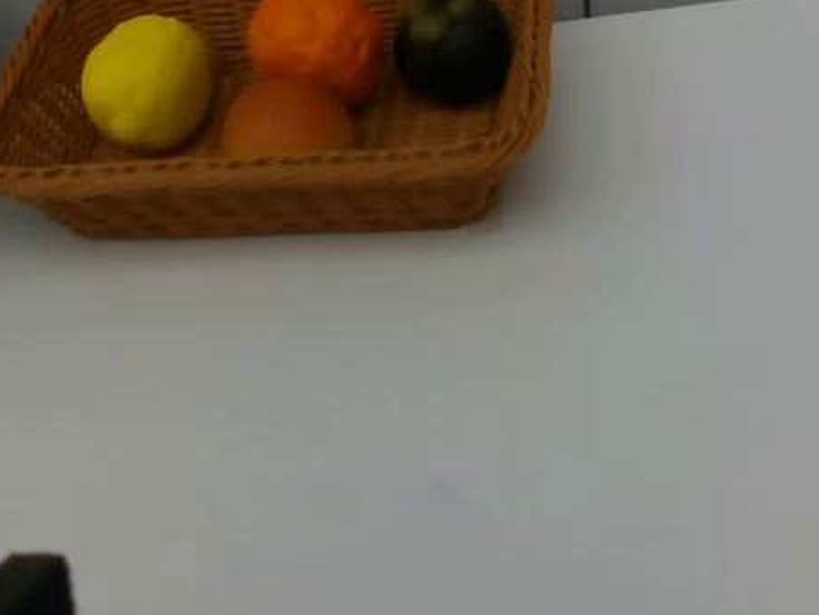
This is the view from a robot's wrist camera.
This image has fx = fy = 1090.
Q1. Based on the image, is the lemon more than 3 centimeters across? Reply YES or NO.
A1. YES.

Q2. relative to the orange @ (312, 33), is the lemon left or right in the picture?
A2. Left.

